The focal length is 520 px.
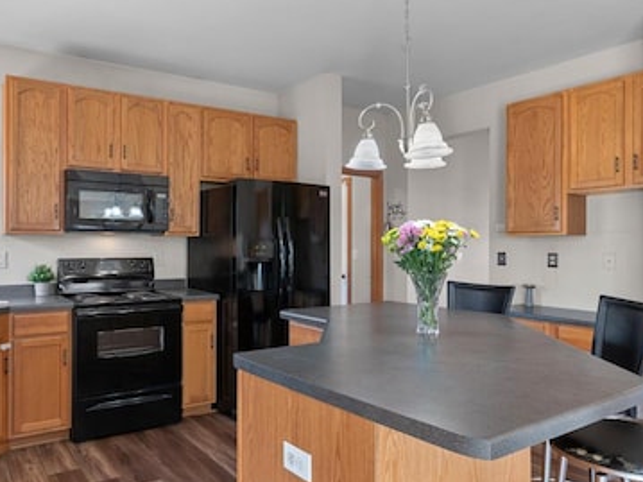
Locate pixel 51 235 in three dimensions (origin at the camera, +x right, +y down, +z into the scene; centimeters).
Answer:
(-195, -4, 346)

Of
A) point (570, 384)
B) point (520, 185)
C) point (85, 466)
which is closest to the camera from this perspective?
point (570, 384)

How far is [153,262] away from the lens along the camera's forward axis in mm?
3911

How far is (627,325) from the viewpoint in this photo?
242 centimetres

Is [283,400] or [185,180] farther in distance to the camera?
[185,180]

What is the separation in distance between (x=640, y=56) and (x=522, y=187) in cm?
108

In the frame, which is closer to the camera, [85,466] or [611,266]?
[85,466]

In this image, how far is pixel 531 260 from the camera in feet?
14.5

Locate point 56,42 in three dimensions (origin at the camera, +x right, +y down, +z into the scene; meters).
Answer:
(-1.81, -1.36, 3.28)

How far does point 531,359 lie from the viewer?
5.72 feet

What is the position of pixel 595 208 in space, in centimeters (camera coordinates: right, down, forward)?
(189, -23, 410)

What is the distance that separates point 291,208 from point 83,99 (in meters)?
1.68

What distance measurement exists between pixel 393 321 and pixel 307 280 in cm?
165

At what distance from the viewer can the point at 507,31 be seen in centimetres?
361

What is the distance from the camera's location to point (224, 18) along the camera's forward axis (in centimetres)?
312

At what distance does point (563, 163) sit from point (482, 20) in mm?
1170

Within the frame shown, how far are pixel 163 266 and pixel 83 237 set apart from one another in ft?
2.24

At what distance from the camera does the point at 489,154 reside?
5.07 m

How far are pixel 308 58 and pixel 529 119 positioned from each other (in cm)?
167

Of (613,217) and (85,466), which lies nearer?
(85,466)

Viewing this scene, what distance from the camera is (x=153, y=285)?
3.90m

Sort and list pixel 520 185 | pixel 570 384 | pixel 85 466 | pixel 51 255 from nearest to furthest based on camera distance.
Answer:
1. pixel 570 384
2. pixel 85 466
3. pixel 51 255
4. pixel 520 185

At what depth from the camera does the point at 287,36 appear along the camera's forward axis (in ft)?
11.3
